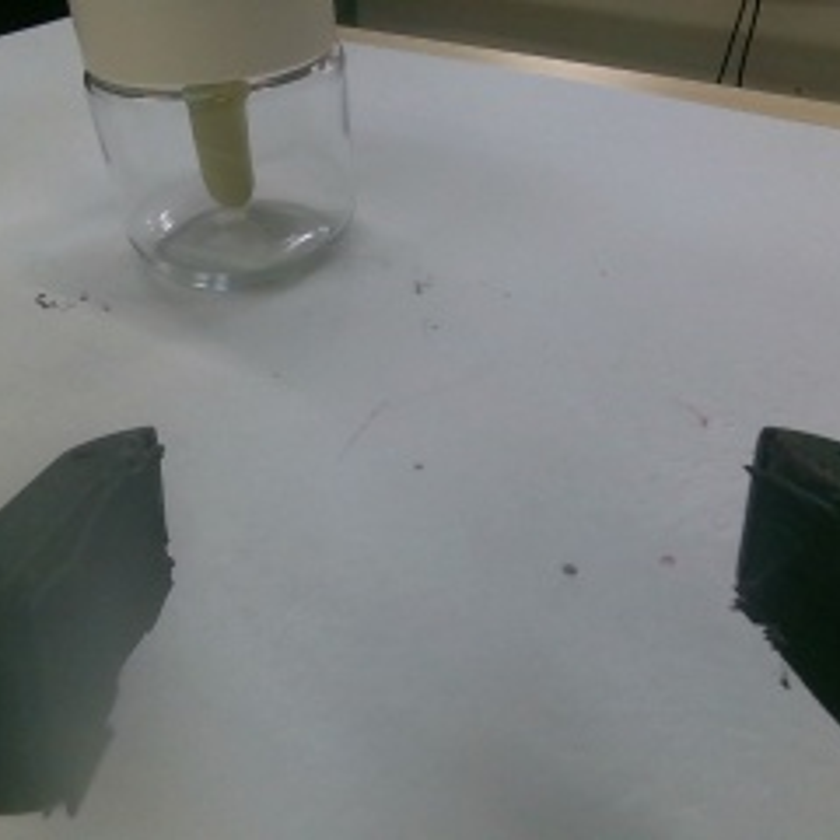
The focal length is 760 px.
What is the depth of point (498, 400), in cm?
21.3
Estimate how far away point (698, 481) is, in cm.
18.5
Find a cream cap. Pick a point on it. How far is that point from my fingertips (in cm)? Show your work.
Where the fingertips would meet: at (443, 478), depth ≈ 11.2 cm
Cream cap: at (155, 43), depth ≈ 20.8 cm
Ahead = object depth − fingertip depth = 20.8 − 11.2 = 9.6 cm
Right of the fingertips ≈ -7.1 cm
Down from the fingertips ≈ -11.3 cm
Straight-line distance = √(ahead² + right² + down²) = √(9.6² + (-7.1)² + (-11.3)²) = 16.4 cm
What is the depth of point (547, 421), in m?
0.205
